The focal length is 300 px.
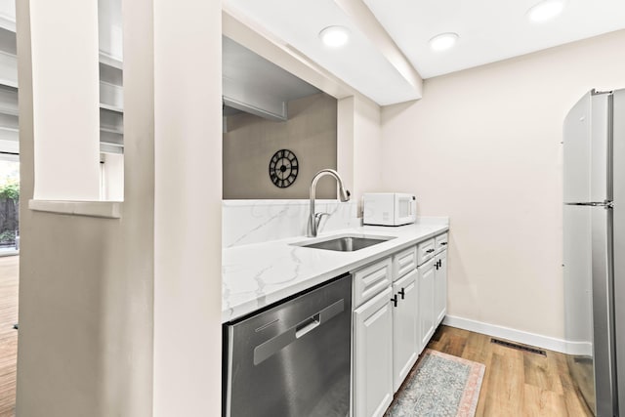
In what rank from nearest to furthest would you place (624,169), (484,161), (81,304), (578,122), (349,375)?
(81,304), (349,375), (624,169), (578,122), (484,161)

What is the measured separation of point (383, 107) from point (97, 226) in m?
2.86

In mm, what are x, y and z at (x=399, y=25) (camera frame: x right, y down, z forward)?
(585, -1223, 1984)

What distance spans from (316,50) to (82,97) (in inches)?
56.0

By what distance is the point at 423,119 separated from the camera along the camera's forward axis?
280cm

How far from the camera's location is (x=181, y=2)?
55 cm

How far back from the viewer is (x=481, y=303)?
2.52m

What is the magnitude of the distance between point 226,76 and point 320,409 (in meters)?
2.81

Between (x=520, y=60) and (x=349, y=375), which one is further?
(x=520, y=60)

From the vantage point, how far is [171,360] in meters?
0.55

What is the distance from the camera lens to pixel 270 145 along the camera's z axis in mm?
3783

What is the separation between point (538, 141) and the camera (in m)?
2.28

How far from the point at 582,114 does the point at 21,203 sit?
258cm

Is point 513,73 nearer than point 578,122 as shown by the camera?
No

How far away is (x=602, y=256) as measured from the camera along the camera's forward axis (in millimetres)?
1437

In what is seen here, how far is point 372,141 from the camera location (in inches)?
115

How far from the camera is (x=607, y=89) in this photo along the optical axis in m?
2.06

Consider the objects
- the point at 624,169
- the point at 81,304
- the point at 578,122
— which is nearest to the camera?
the point at 81,304

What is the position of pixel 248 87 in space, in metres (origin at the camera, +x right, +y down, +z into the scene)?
(-0.67, -1.26, 3.09)

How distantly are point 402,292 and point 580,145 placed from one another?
1274 mm

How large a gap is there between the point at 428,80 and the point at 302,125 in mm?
1391

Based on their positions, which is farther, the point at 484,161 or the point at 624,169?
the point at 484,161

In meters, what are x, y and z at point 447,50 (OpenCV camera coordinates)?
(1.04, -1.21, 2.28)
